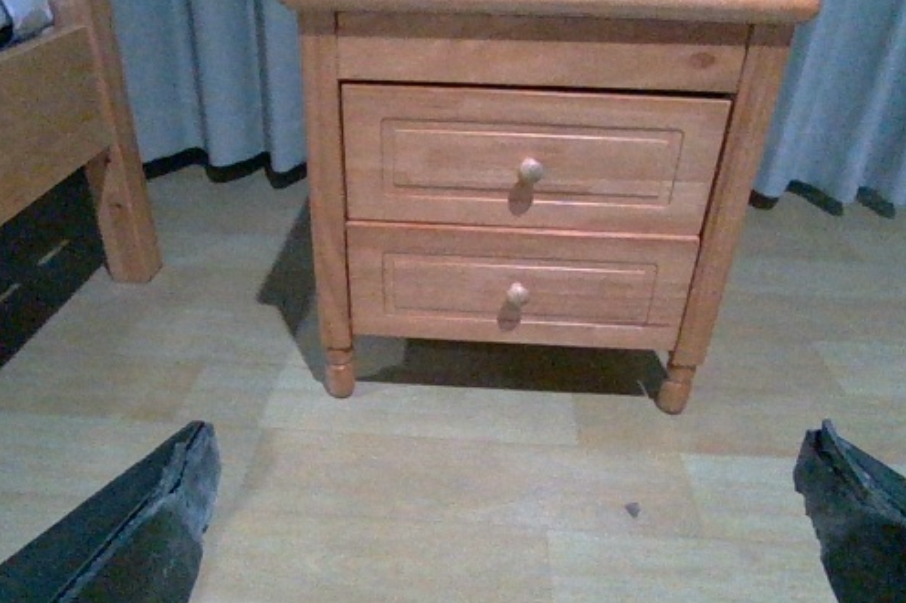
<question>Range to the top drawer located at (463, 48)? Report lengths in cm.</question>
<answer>That's 65.7 cm.</answer>
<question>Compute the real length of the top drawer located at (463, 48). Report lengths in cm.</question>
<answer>Probably 36.6 cm.</answer>
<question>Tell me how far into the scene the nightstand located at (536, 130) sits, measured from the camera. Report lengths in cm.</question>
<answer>70.1 cm, roughly.</answer>
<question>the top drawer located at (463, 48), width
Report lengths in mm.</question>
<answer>Somewhere near 58 mm.</answer>
